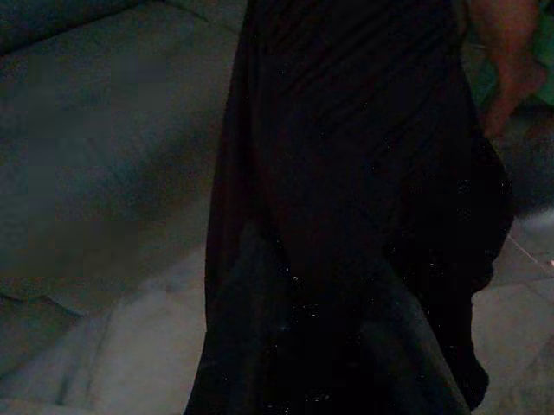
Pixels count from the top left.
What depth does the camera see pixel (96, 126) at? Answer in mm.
505 millimeters

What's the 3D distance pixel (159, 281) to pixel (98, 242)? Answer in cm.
32.4 centimeters

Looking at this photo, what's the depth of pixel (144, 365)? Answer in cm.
70.8 centimeters

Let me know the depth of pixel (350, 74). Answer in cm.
6.7 centimeters

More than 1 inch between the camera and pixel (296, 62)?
Yep

